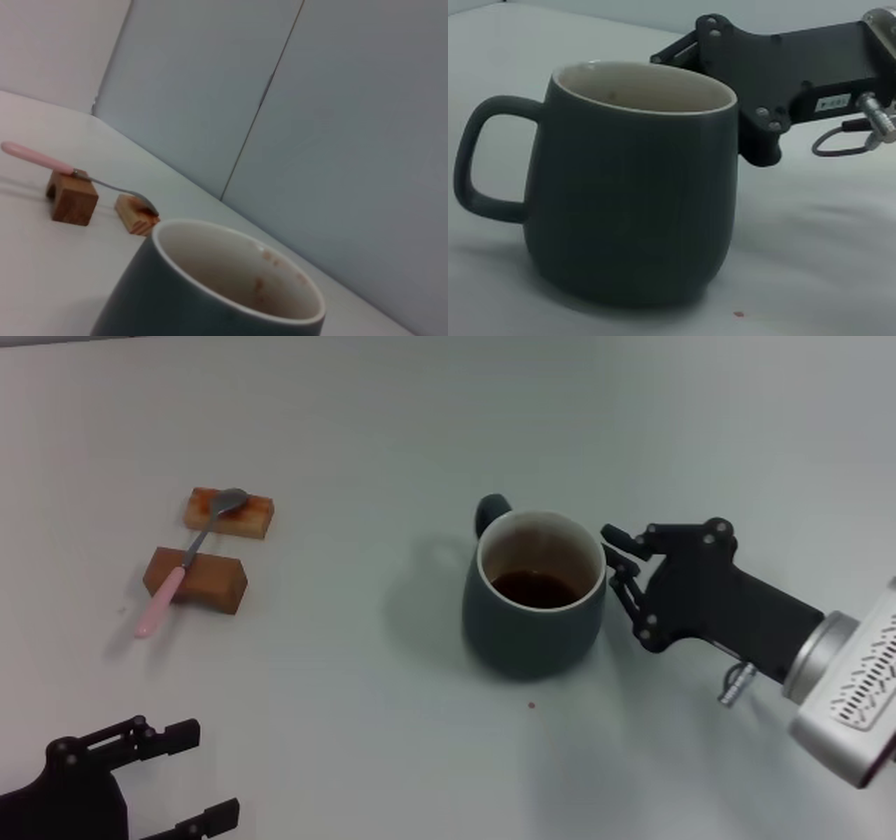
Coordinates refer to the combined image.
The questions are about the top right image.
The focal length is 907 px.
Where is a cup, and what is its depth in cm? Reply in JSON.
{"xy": [632, 200], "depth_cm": 36.0}
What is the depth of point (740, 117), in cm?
42.6
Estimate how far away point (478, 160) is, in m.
0.528
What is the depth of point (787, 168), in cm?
56.6
